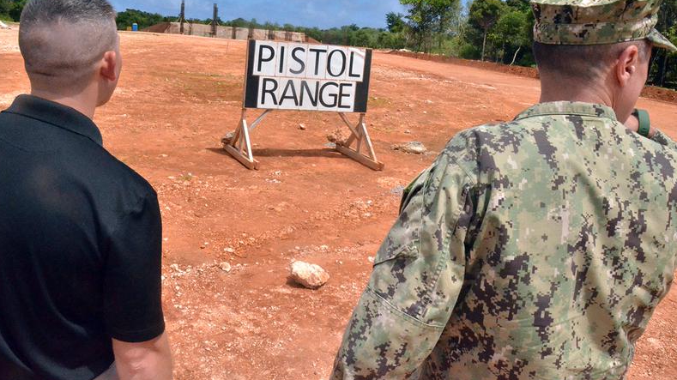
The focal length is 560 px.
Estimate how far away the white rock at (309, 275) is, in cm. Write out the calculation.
Edge pixels: (289, 268), (329, 278)
Real size ~ 32.1 cm
Size in pixels = sqrt((329 - 289)**2 + (278 - 268)**2) = 41 px
Depth = focal length * real size / size in pixels = 560 * 32.1 / 41 = 438.4 cm
